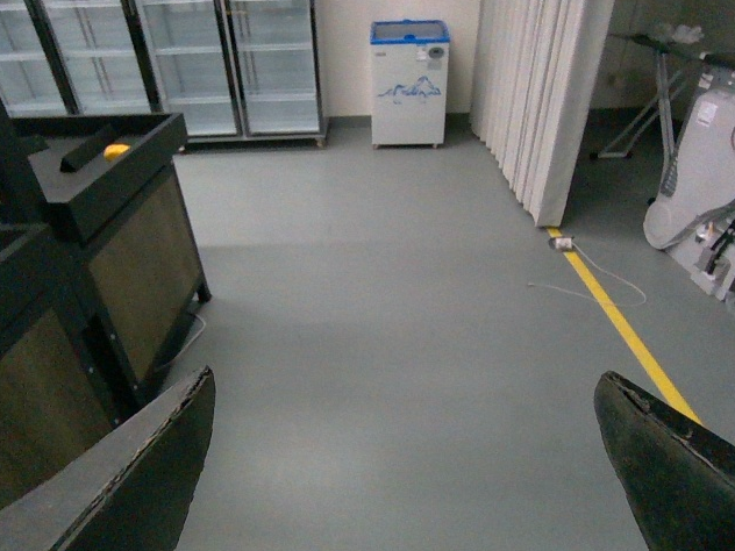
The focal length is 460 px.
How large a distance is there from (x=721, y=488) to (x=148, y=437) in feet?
0.292

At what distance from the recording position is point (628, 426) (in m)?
0.087

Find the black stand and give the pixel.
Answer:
(99, 251)

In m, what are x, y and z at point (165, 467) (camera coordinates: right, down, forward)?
(-0.035, 0.033, 0.078)

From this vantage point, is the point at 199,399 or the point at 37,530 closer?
the point at 37,530

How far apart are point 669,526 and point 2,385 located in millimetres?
967

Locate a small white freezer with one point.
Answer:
(411, 85)

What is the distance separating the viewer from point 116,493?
0.066 metres

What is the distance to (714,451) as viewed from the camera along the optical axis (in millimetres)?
73

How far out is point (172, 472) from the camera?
8.0cm

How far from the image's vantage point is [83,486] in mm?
65

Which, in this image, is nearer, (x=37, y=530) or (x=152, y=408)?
(x=37, y=530)

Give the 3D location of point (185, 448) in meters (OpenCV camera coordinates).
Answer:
(-0.033, 0.032, 0.084)

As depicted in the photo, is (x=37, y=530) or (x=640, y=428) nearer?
(x=37, y=530)

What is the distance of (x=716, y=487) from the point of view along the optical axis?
2.71 inches

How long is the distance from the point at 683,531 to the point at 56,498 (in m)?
0.097

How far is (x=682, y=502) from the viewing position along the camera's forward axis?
75 millimetres

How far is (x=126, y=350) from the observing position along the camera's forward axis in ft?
3.600
